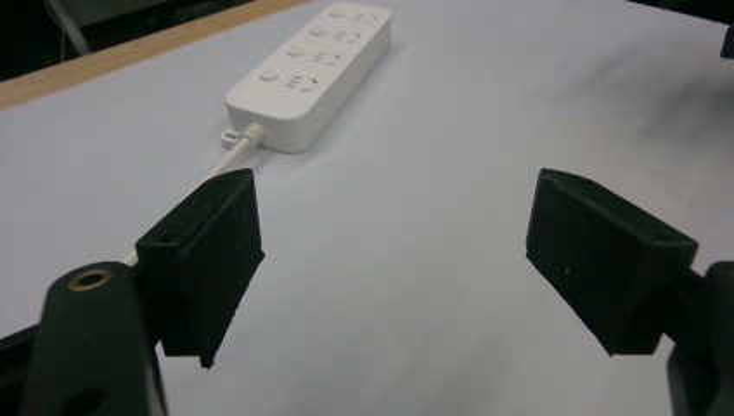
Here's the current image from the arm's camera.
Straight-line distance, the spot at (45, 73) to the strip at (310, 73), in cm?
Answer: 30.5 cm
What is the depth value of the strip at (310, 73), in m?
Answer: 0.299 m
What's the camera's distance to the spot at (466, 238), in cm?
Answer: 23.1 cm
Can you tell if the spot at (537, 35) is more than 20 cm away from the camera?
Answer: yes
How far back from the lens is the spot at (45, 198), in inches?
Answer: 10.0 in
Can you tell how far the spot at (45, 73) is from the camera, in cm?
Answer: 38.8 cm
